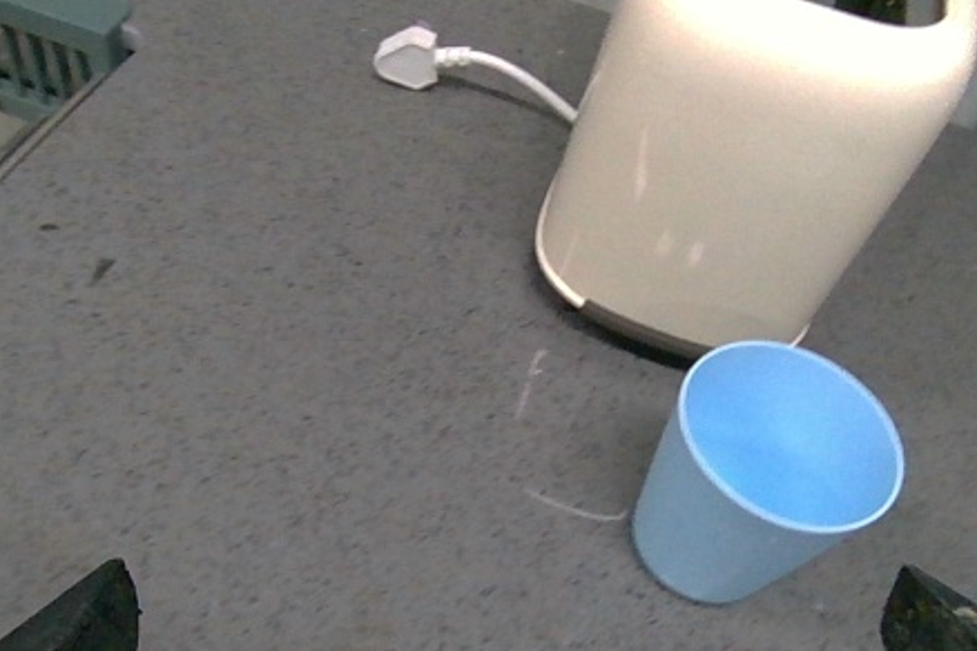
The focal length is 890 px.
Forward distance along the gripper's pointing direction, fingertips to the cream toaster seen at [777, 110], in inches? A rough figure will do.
Roughly 10 inches.
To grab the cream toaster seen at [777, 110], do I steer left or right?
Right.
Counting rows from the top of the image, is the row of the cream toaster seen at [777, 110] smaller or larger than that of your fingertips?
Smaller.
